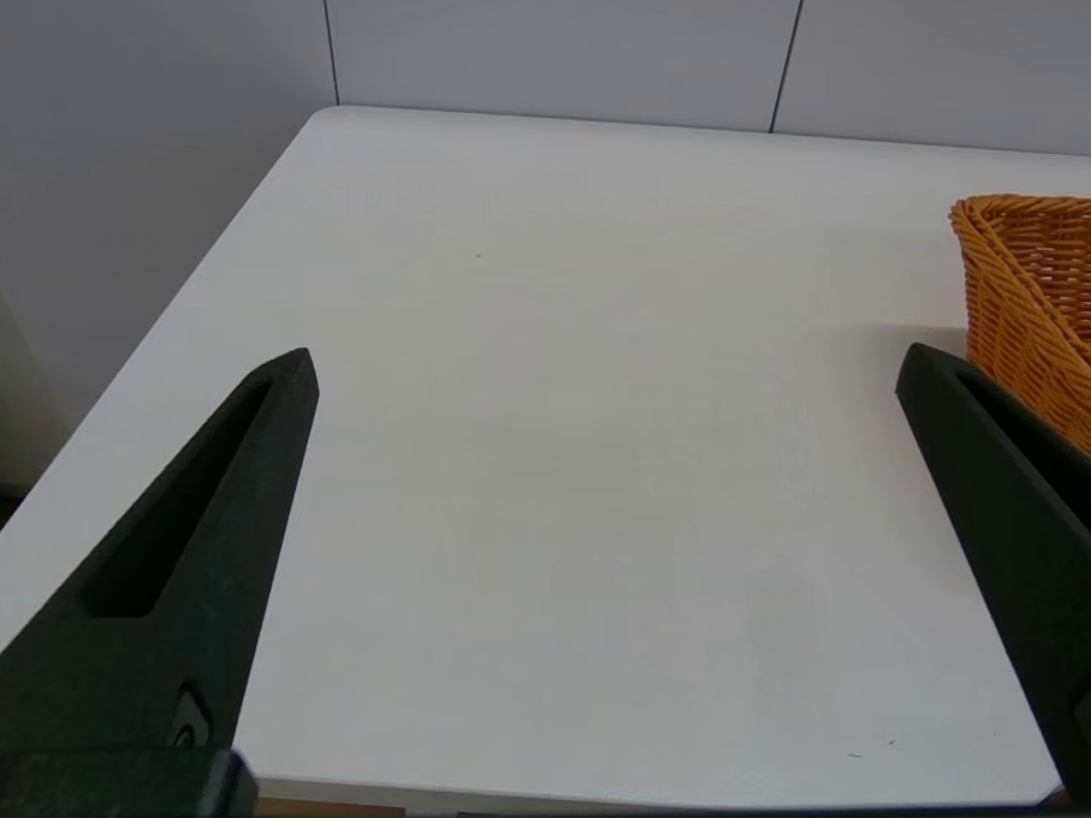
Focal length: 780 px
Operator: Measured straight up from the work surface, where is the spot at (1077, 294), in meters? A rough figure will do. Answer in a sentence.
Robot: It's 0.04 m up.
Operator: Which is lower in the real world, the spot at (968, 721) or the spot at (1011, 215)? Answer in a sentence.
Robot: The spot at (968, 721) is lower.
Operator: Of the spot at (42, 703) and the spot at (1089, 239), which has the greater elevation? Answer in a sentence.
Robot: It's the spot at (42, 703).
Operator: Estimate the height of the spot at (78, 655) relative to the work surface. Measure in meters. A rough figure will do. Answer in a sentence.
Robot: It's 0.21 m up.
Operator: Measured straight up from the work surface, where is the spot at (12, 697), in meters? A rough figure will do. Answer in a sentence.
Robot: Its height is 0.21 m.
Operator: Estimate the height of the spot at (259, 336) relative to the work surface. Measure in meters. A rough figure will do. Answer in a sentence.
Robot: It's 0.00 m up.
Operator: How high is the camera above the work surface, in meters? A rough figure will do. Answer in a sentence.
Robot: The camera is at 0.27 m.
